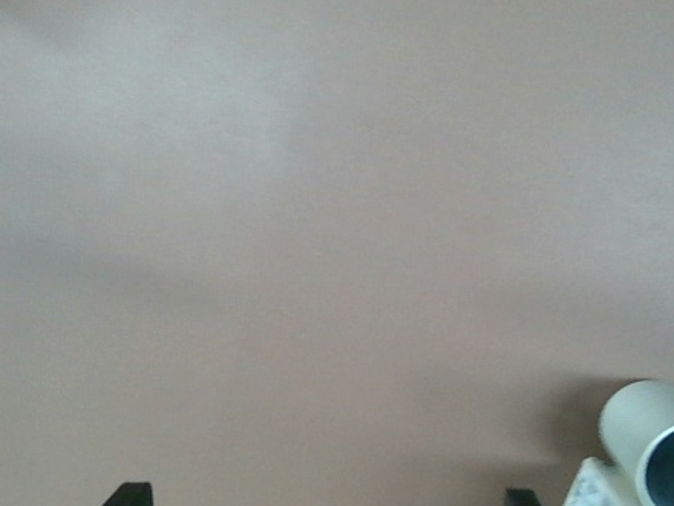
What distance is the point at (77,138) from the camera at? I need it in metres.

0.509m

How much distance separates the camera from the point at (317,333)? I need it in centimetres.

50.2cm

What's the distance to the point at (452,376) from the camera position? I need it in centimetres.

49.2cm

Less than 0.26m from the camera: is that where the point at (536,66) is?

No

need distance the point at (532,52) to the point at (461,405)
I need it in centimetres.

28.8cm

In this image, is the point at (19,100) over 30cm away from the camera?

Yes

